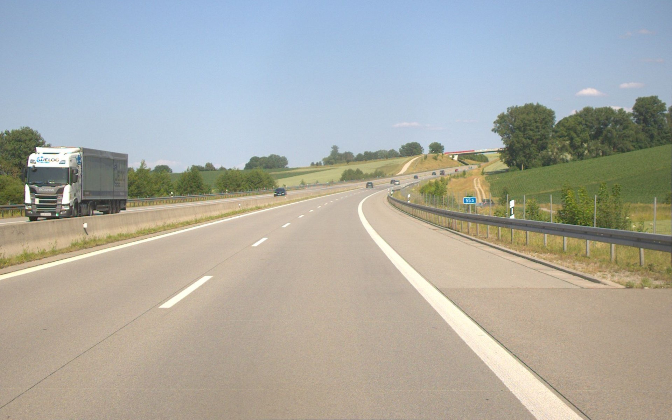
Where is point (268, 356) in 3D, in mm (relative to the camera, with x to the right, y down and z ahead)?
(-608, 1412, 11278)

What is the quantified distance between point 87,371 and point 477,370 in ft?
11.1

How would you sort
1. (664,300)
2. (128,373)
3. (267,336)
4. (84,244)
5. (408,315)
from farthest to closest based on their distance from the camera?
1. (84,244)
2. (664,300)
3. (408,315)
4. (267,336)
5. (128,373)

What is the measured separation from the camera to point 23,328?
13534 mm

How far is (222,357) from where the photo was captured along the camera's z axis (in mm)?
11197

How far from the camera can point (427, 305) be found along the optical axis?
660 inches

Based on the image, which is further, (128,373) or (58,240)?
(58,240)

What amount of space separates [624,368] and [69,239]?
72.4 feet

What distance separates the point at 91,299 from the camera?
1692 cm

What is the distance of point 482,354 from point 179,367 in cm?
295

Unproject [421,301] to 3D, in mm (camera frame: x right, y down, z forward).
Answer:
(1264, 1363, 17166)

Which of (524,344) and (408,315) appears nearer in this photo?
(524,344)

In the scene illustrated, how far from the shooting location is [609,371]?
412 inches

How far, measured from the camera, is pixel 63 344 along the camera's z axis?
1203cm

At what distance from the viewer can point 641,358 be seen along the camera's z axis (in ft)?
37.1

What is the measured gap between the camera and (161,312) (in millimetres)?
15274

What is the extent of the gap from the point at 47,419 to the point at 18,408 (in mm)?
435

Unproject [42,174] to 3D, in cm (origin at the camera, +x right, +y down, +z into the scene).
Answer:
(-1587, -170, 6523)

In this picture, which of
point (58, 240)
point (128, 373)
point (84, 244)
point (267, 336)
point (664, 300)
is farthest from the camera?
point (84, 244)

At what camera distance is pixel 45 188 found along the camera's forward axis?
210 ft

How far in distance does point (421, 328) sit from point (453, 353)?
7.25ft

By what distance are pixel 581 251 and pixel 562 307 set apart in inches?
531

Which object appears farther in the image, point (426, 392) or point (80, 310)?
point (80, 310)
